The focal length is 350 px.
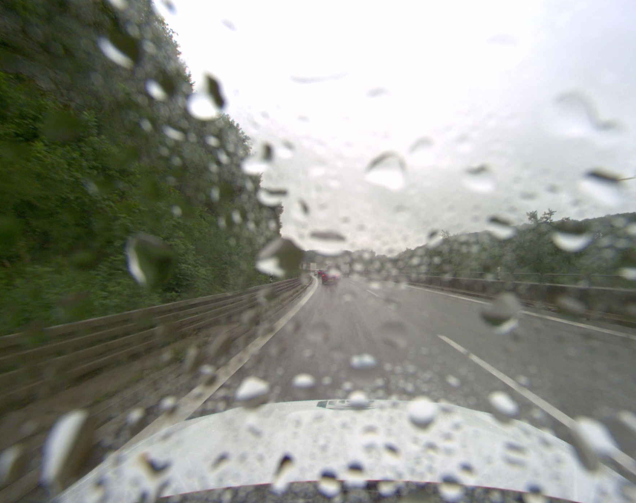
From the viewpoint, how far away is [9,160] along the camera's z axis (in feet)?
20.2

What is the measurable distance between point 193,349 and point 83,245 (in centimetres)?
451

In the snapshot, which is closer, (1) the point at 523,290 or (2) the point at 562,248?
(1) the point at 523,290

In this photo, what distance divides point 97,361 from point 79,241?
190 inches

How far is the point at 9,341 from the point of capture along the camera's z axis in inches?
169

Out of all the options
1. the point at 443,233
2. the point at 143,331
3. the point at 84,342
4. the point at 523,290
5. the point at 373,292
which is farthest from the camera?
the point at 443,233

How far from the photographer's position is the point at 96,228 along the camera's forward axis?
29.2 feet

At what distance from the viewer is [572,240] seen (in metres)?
29.3

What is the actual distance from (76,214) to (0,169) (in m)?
2.08

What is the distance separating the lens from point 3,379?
161 inches

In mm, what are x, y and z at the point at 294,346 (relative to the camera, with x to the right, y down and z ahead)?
(-445, 1869, 6975)

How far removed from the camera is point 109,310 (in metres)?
5.28

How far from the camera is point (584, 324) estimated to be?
865 centimetres

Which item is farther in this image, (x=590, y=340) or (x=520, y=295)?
(x=520, y=295)

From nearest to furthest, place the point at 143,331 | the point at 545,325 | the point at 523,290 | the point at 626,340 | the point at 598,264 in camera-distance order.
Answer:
1. the point at 143,331
2. the point at 626,340
3. the point at 545,325
4. the point at 523,290
5. the point at 598,264

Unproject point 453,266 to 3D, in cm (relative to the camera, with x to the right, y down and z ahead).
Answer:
(1404, 158, 3517)

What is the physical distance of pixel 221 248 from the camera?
1638 centimetres

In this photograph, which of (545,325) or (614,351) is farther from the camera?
(545,325)

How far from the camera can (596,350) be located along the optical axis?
19.4 ft

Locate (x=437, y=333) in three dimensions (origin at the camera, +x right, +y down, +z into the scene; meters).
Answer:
(2.83, 1.91, 7.98)

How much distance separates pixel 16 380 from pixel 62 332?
26.2 inches

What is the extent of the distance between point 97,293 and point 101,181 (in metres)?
3.91

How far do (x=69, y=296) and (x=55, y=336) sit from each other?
1.10m
